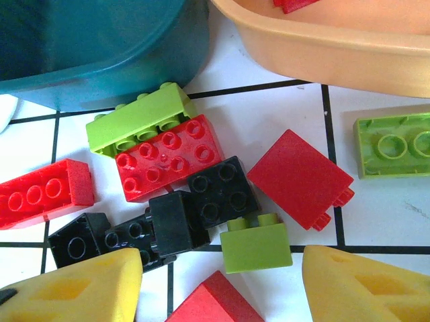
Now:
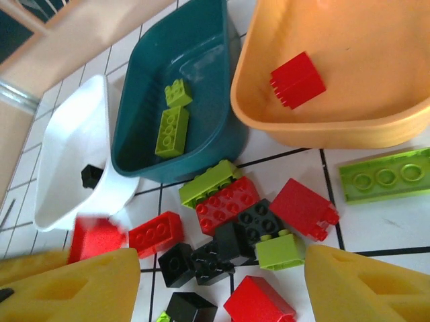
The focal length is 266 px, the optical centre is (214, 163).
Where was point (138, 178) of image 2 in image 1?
[15, 97]
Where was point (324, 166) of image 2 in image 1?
[326, 113]
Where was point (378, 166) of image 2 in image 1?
[416, 126]
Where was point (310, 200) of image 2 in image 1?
[319, 171]
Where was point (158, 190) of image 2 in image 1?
[52, 120]
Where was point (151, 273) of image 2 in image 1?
[40, 249]
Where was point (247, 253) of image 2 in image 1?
[201, 240]
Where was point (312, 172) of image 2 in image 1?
[307, 119]
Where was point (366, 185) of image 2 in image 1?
[395, 152]
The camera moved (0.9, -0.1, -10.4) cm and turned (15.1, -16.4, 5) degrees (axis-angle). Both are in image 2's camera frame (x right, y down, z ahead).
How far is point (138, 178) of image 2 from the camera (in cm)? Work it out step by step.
Match in image 1: (15, 97)
Lens distortion: small
Corrected for the turn = (15, 97) rotated by (-15.1, 16.4, -5) degrees = (117, 185)
Shift in x = 117 - 138 = -21 px
Pixels from centre = 117 - 214 = -97 px
Depth = (focal length * move right - pixels from centre * move ahead) / shift = (266 * 0.9 - (-97) * (-10.4)) / (-21) = (239.4 - 1008.8) / (-21) = -769.4 / (-21) = 36.6 cm
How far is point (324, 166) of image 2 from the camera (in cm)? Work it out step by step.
Match in image 1: (326, 113)
Lens distortion: small
Corrected for the turn = (326, 113) rotated by (-15.1, 16.4, -5) degrees = (425, 167)
Shift in x = 425 - 324 = 101 px
Pixels from centre = 425 - 214 = 211 px
Depth = (focal length * move right - pixels from centre * move ahead) / shift = (266 * 0.9 - 211 * (-10.4)) / 101 = (239.4 - (-2194.4)) / 101 = 2433.8 / 101 = 24.1 cm
